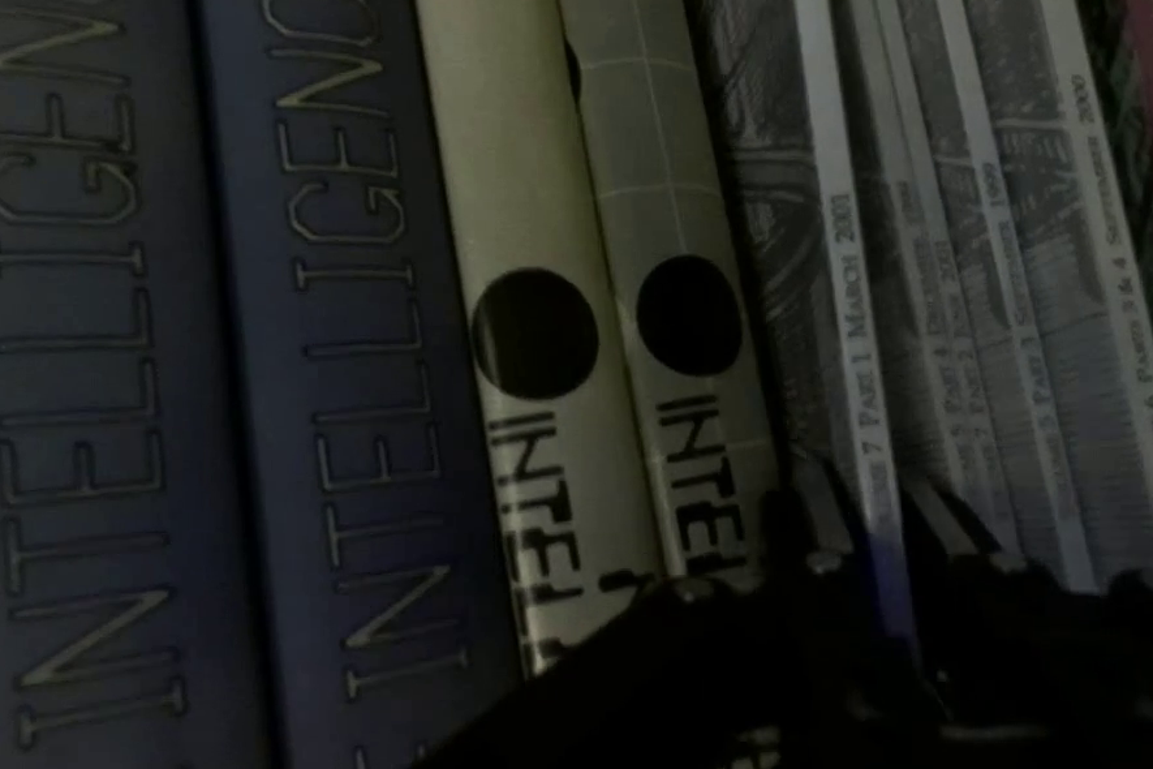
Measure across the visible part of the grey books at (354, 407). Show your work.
Physical size ≈ 3.5 cm
Opposite edges: (248, 419), (476, 394)
Apparent size = √((476 − 248)² + (419 − 394)²) = 229 px
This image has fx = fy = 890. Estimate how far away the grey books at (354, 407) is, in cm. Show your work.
Distance from the camera = focal length × physical size ÷ apparent size = 890 × 3.5 ÷ 229 = 13.6 cm
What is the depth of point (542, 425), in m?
0.153
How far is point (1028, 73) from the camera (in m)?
0.141
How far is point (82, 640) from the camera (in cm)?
12.0
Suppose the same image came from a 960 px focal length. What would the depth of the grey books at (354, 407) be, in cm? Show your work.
Distance from the camera = focal length × physical size ÷ apparent size = 960 × 3.5 ÷ 229 = 14.7 cm
